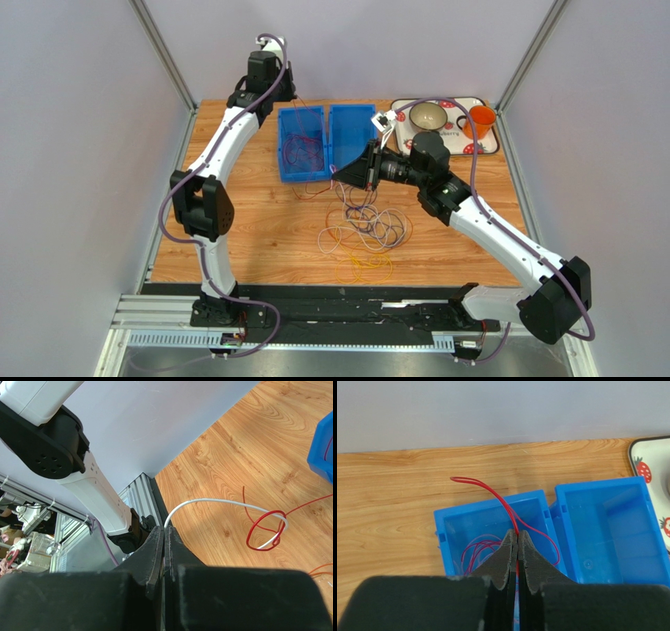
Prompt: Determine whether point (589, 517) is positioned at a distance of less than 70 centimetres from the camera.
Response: yes

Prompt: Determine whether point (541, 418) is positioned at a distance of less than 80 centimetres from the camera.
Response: yes

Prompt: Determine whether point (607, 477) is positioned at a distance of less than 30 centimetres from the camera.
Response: no

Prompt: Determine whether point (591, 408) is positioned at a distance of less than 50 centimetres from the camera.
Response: yes

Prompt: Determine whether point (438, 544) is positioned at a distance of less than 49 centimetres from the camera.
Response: yes

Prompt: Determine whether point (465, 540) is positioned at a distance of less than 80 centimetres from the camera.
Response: yes

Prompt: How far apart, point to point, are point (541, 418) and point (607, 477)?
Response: 19.4 centimetres

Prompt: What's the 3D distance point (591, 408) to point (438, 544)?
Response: 35.2 centimetres

